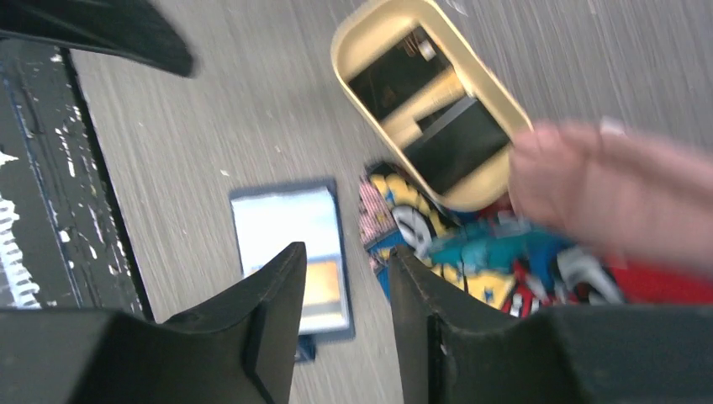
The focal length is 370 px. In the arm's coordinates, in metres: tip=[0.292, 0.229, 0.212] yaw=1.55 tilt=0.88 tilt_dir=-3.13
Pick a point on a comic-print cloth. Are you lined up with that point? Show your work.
Comic-print cloth: pixel (513, 264)
Going straight down, the gripper lands at: (356, 226)
Error right in the image ~ 0.084 m
Error up in the image ~ -0.011 m
Image right, in the arm's axes = (cos(yaw), sin(yaw)) = (cos(1.55), sin(1.55)) = (0.021, 1.000)
Image up, in the arm's axes = (-sin(yaw), cos(yaw)) = (-1.000, 0.021)
Move = error right * image right + error up * image up = 0.084 * (0.021, 1.000) + (-0.011) * (-1.000, 0.021) = (0.013, 0.084) m
Goal = tip + move = (0.292, 0.229) + (0.013, 0.084) = (0.305, 0.313) m
Distance to move = sqrt(0.013**2 + 0.084**2) = 0.085 m
Lined up (within 0.02 m)? 0.085 >= 0.02, so no
